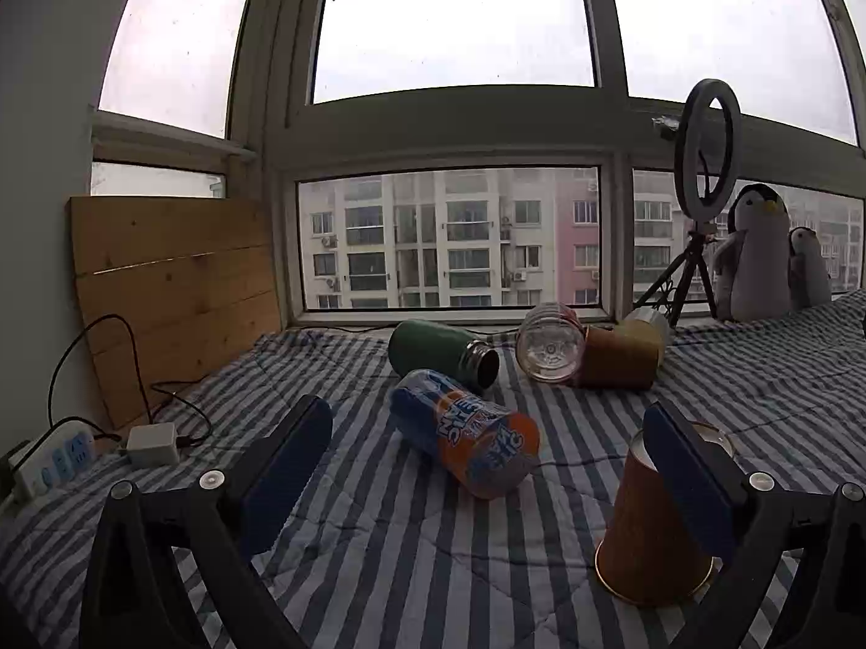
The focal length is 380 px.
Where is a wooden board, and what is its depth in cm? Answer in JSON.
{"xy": [172, 286], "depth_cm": 40.1}
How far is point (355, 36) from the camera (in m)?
0.65
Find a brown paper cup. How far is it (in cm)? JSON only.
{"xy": [645, 538], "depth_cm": 13.7}
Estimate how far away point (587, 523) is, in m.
0.21
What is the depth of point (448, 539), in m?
0.20
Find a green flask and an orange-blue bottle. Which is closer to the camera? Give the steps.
Green flask: at (440, 350), depth ~ 41.6 cm
Orange-blue bottle: at (471, 443), depth ~ 22.4 cm
Compare the depths: 22.4 < 41.6
Answer: orange-blue bottle
